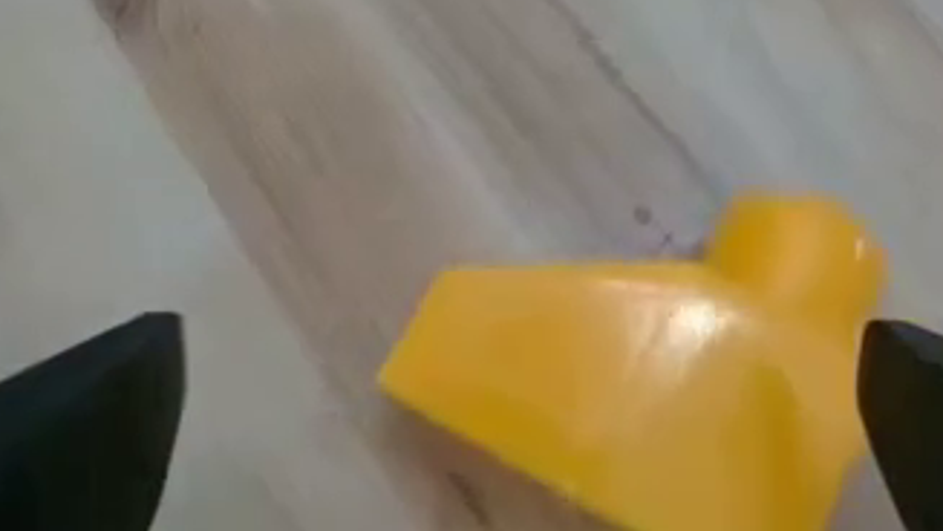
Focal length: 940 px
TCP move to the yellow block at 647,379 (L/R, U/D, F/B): 0.019 m right; 0.014 m down; 0.017 m forward
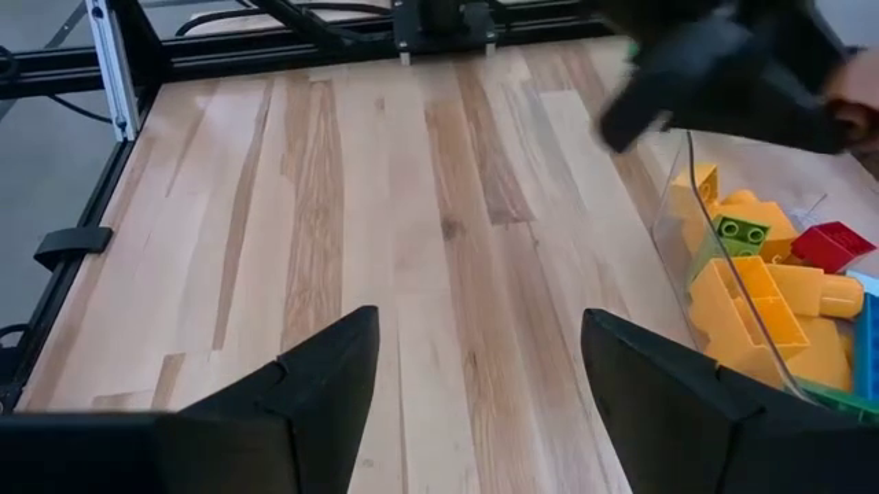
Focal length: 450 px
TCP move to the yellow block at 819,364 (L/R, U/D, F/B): 0.223 m right; 0.106 m down; 0.134 m forward
